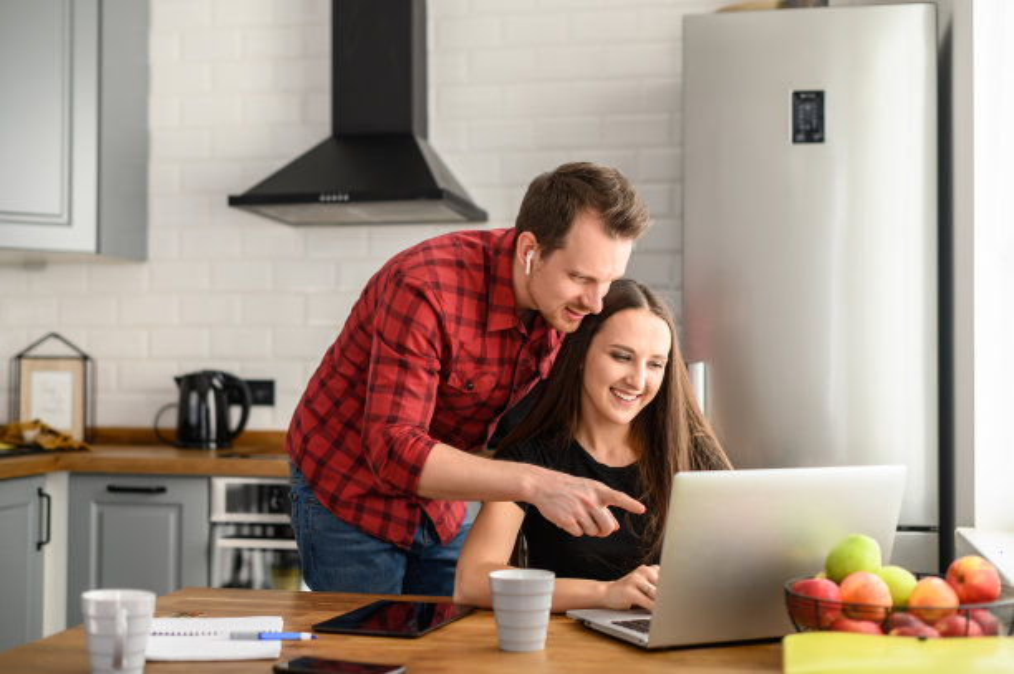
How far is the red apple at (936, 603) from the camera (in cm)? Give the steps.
Opposite edges: (917, 581), (957, 610)
Real size ≈ 5.3 cm
Apparent size = √((957 − 917)² + (610 − 581)²) = 49 px
Focal length ≈ 1110 px
Depth = focal length × real size / apparent size = 1110 × 5.3 / 49 = 120.1 cm
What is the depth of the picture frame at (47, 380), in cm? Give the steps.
Opposite edges: (56, 332), (56, 431)
Real size ≈ 33.5 cm
Apparent size = 431 − 332 = 99 px
Depth = focal length × real size / apparent size = 1110 × 33.5 / 99 = 375.6 cm
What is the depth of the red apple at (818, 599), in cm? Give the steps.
Opposite edges: (788, 603), (841, 603)
Real size ≈ 5.9 cm
Apparent size = 841 − 788 = 53 px
Depth = focal length × real size / apparent size = 1110 × 5.9 / 53 = 123.6 cm
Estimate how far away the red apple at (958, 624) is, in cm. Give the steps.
Opposite edges: (934, 627), (981, 627)
Real size ≈ 4.9 cm
Apparent size = 981 − 934 = 47 px
Depth = focal length × real size / apparent size = 1110 × 4.9 / 47 = 115.7 cm
